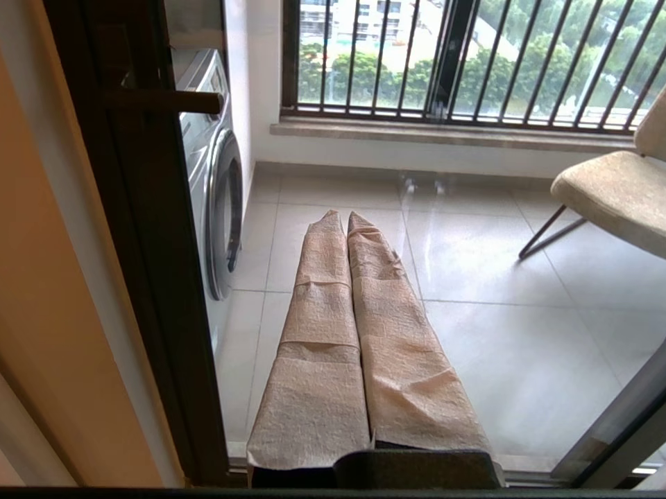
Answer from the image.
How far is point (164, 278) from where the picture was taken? 679 mm.
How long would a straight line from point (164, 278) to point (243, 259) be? 1113 mm.
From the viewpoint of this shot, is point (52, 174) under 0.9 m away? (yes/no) Yes.
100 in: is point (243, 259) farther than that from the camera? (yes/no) No.
